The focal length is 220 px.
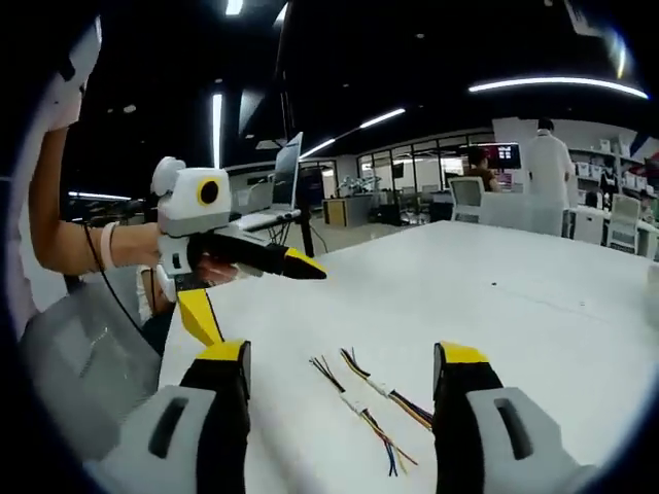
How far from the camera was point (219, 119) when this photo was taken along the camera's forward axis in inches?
111.20

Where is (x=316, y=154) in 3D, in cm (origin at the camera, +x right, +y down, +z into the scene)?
(-54.5, -251.7, 545.5)

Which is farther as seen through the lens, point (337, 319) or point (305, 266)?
point (337, 319)

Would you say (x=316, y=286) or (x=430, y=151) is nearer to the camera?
(x=316, y=286)

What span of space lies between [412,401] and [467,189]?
2308mm

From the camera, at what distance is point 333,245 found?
3629mm

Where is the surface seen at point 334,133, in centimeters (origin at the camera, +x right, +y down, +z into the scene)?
(-7.0, -293.8, 499.5)

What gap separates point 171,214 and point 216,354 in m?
0.142

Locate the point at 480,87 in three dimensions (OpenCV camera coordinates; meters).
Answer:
(2.686, -3.003, 2.528)

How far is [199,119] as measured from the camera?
8.866ft

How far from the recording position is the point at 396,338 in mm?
276

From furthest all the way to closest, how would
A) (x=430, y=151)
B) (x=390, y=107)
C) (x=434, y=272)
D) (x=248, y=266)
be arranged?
(x=430, y=151) > (x=390, y=107) > (x=434, y=272) > (x=248, y=266)

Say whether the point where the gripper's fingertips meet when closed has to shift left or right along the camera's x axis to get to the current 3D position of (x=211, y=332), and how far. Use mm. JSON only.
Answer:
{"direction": "left", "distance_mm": 93}

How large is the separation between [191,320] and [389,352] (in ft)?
0.750

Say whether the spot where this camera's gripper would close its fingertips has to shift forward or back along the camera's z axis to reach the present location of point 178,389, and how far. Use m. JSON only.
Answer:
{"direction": "back", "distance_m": 0.076}

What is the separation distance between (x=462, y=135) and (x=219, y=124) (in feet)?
17.941

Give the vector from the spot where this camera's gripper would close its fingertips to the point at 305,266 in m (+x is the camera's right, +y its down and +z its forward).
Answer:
(-0.044, -0.037, 0.094)

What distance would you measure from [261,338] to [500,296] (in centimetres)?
42.4

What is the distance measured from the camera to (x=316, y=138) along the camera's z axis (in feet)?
16.847

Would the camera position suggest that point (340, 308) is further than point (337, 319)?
Yes

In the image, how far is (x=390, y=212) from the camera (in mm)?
4897

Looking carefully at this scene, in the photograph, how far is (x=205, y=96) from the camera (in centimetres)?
211.1

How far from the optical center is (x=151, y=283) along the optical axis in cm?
54.7

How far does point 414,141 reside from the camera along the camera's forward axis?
5.026 meters

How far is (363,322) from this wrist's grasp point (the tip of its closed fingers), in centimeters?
20.9

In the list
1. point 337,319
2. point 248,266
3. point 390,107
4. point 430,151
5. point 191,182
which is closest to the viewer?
point 191,182

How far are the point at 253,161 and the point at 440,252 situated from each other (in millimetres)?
6352
